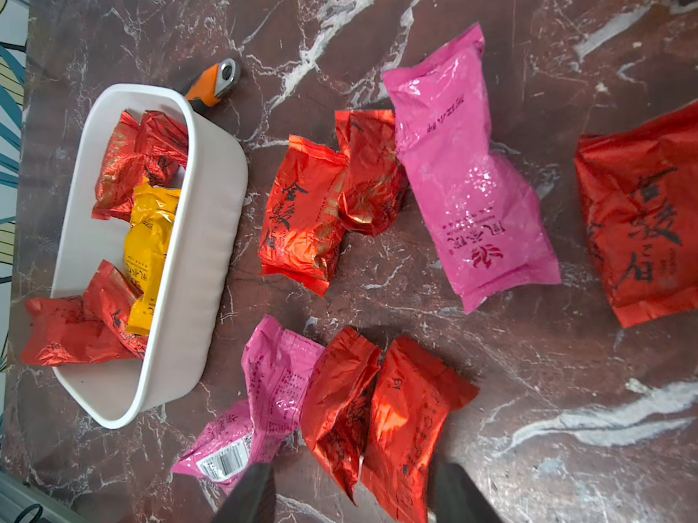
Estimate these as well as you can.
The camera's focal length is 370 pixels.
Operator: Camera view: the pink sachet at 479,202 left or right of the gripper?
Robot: right
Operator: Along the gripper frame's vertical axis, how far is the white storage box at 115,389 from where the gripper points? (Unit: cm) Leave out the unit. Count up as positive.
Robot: -14.4
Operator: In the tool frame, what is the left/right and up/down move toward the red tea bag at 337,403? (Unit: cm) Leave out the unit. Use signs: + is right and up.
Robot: (-0.9, -6.4)
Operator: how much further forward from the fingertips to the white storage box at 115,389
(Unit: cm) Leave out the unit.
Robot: 18.3
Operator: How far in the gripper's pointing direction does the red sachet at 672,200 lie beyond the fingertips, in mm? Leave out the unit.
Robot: 83
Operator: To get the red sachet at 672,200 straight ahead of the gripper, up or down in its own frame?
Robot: up
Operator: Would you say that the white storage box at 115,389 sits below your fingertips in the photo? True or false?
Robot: False
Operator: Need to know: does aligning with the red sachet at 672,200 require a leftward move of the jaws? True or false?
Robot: False
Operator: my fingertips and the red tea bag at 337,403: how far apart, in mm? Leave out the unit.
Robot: 110
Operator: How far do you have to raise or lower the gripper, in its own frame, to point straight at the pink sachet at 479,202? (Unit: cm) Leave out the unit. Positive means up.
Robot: 3.7
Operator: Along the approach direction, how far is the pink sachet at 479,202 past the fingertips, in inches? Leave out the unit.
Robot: 4.3
